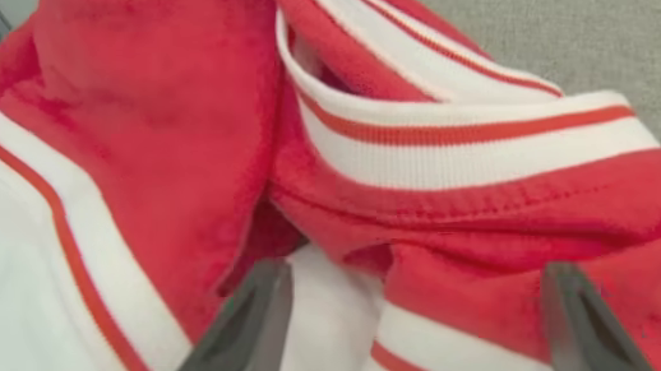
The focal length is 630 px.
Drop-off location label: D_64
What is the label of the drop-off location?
It is D_64.
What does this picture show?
Crumpled red and white fabric with striped ribbed bands lies on a grey surface, with two dark gripper fingers at the bottom edge.
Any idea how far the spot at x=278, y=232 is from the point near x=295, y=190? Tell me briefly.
Approximately 16 mm.
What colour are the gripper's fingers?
The gripper's fingers are dark grey.
